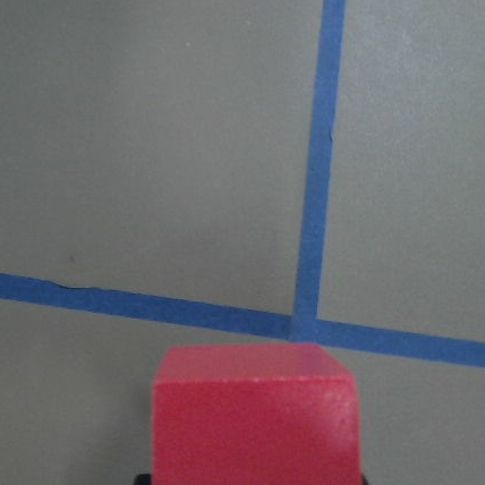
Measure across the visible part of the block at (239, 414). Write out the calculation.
Real size: about 5.0 cm
Edge pixels: (152, 414), (357, 414)
Size in pixels = 357 - 152 = 205 px
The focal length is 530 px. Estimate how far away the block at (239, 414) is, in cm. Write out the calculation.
Depth = focal length * real size / size in pixels = 530 * 5.0 / 205 = 12.9 cm
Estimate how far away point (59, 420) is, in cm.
19.4
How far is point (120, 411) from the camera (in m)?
0.195
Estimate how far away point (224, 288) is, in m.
0.201
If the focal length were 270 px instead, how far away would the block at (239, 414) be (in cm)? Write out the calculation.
Depth = focal length * real size / size in pixels = 270 * 5.0 / 205 = 6.6 cm
